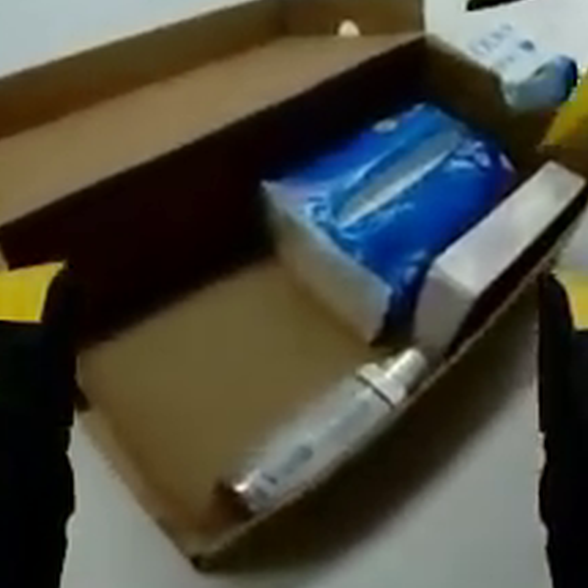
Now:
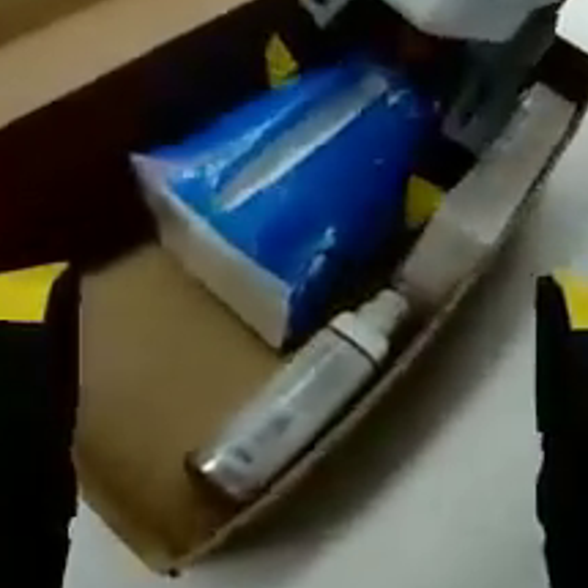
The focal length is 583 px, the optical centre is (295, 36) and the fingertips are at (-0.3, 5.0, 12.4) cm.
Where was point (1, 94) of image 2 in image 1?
[81, 154]
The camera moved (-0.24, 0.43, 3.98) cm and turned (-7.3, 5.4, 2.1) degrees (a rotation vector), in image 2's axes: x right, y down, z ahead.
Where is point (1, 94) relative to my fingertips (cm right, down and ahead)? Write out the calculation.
In image 1: (81, 154)
Lens distortion: too large to triangulate
Depth by eye ≈ 27.0 cm
Right of the camera ≈ -15.1 cm
Down from the camera ≈ 3.0 cm
Offset = (right, down, depth) - fingertips = (-15.1, 3.0, 27.0) - (-0.3, 5.0, 12.4) = (-14.8, -2.0, 14.6) cm
Would the fingertips close on that exact spot? no
